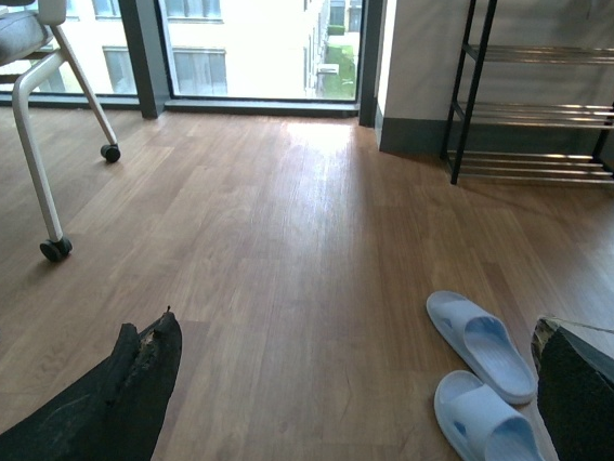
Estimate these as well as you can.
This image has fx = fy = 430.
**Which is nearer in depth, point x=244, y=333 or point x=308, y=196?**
point x=244, y=333

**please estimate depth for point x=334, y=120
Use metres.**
1.79

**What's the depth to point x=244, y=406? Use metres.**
0.64

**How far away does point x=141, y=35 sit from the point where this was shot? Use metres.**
1.59

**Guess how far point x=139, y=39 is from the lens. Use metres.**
1.60

